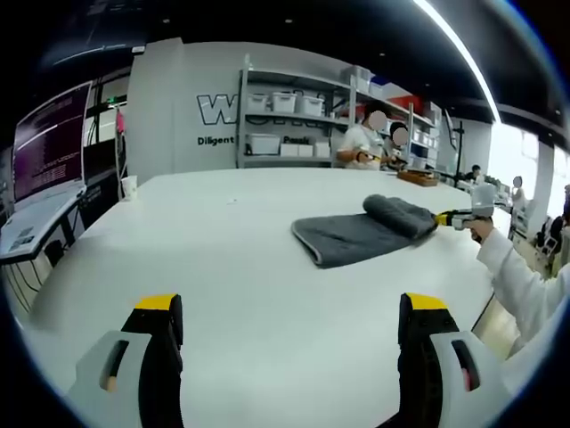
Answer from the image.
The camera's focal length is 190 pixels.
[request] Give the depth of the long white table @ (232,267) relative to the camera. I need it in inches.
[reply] roughly 10.8 in
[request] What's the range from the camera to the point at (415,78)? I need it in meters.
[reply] roughly 2.590 m
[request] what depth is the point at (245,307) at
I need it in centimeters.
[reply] roughly 20.7 cm
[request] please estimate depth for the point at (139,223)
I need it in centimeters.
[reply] roughly 37.8 cm
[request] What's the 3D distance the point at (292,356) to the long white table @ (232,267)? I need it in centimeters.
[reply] roughly 16.6 cm
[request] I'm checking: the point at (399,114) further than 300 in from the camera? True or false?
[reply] false
